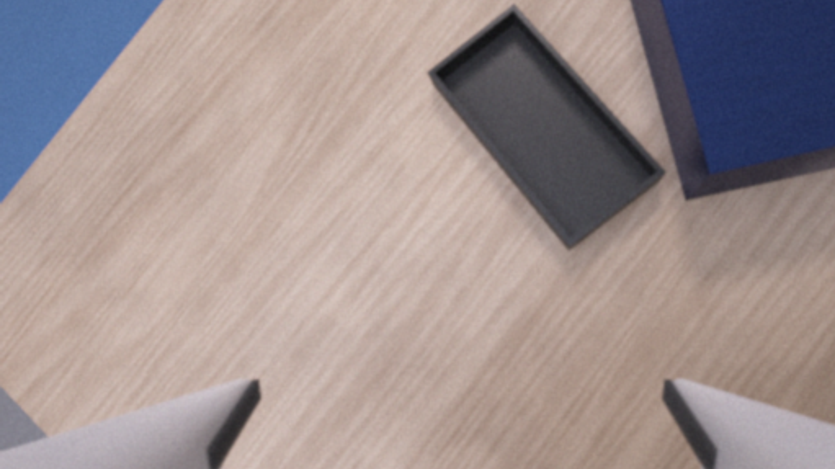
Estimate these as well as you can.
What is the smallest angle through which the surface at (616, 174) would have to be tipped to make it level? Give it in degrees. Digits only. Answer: 0
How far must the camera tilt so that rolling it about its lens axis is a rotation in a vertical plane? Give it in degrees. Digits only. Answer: 73
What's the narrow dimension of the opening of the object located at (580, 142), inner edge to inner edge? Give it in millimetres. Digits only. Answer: 31
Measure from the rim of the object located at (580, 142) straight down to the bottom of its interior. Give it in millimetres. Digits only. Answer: 8
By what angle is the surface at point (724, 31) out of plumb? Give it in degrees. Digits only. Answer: 90
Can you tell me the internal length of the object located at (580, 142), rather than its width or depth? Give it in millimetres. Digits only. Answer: 68
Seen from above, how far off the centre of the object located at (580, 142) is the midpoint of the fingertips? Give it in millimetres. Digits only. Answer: 77
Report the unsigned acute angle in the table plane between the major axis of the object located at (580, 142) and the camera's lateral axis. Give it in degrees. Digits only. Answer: 54
